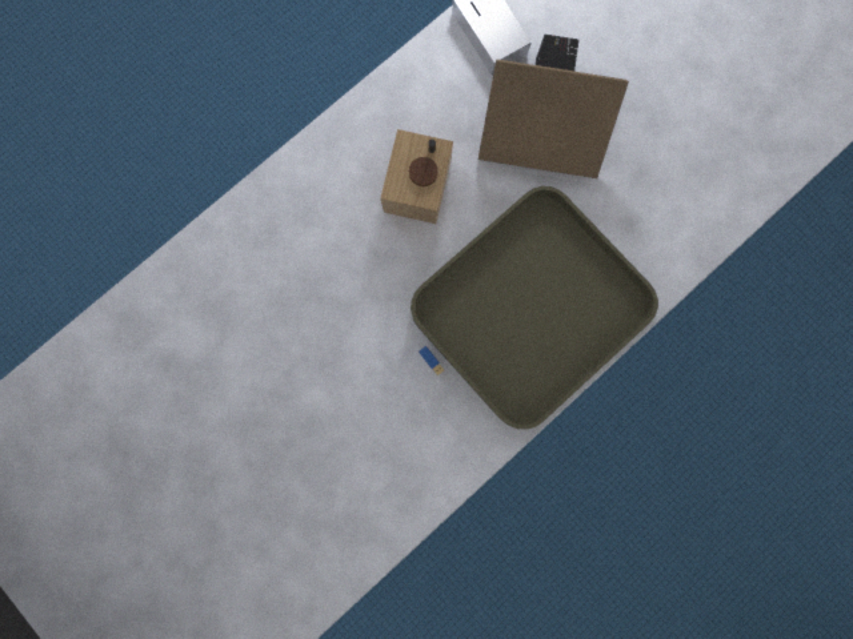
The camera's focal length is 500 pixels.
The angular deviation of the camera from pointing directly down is 6 deg.
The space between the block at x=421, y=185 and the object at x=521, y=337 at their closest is 2.2 inches.
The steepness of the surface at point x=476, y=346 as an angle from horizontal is 0 deg.
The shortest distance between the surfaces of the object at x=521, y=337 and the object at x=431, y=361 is 0.3 inches.
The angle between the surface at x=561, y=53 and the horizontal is 0 deg.
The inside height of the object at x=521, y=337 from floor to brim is 0.9 inches.
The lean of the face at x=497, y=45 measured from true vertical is 90 deg.
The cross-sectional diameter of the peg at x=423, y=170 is 1.5 inches.
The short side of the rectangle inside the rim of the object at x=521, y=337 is 9.3 inches.
